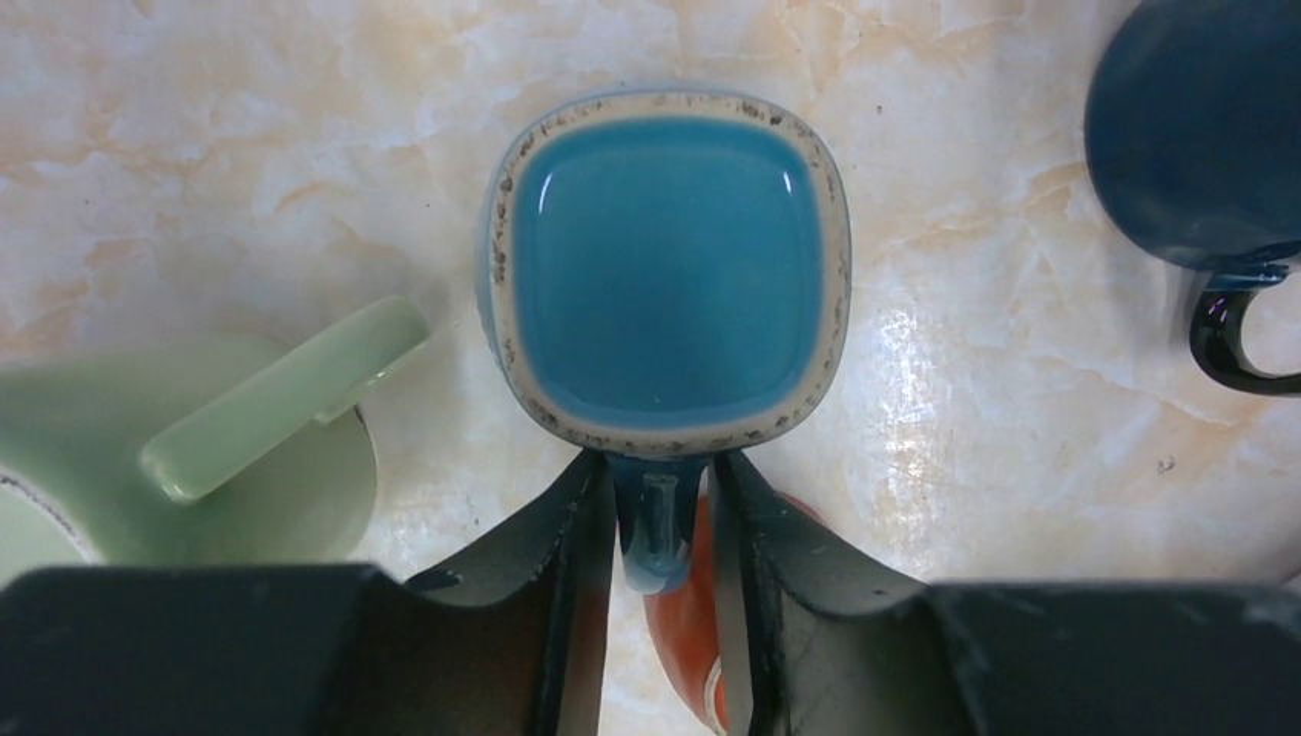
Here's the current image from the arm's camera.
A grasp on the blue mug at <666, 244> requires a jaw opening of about two inches.
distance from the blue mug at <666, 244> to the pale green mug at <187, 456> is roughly four inches
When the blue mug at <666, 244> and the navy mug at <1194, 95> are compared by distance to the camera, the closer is the blue mug.
